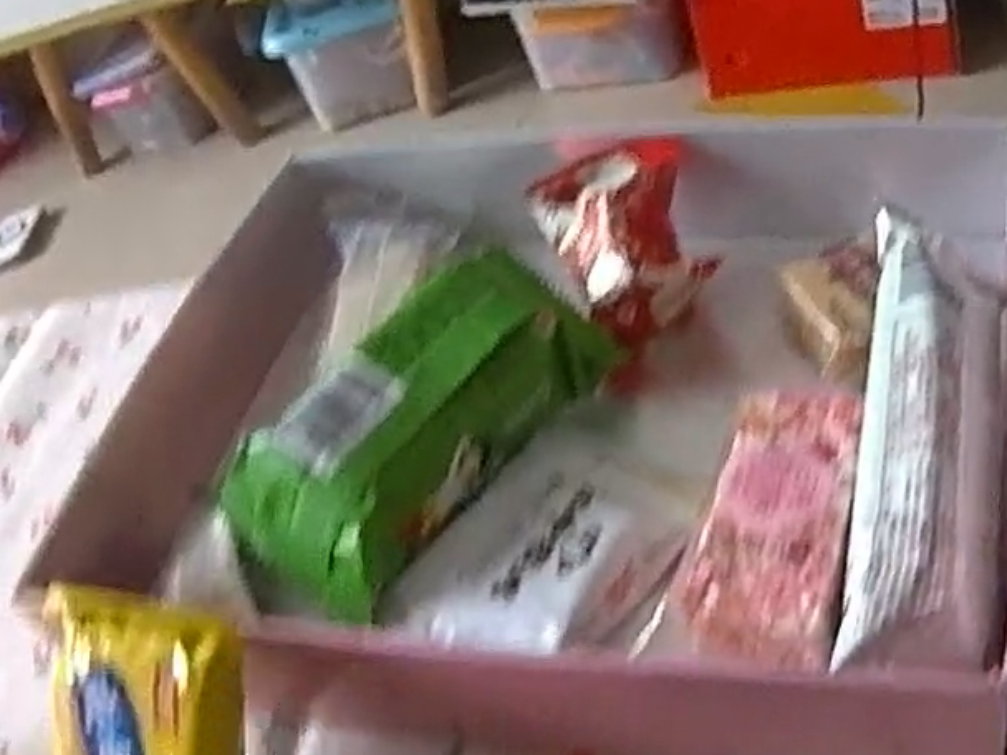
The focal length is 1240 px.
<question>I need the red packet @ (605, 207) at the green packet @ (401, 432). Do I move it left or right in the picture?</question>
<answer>Left</answer>
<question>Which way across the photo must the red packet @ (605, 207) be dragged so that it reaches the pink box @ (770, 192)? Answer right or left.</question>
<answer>Right</answer>
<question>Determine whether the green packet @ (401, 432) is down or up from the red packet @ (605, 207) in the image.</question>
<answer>Down</answer>
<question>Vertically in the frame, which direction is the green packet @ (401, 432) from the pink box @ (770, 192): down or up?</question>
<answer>Down</answer>
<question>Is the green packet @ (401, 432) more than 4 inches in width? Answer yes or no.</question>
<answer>No</answer>
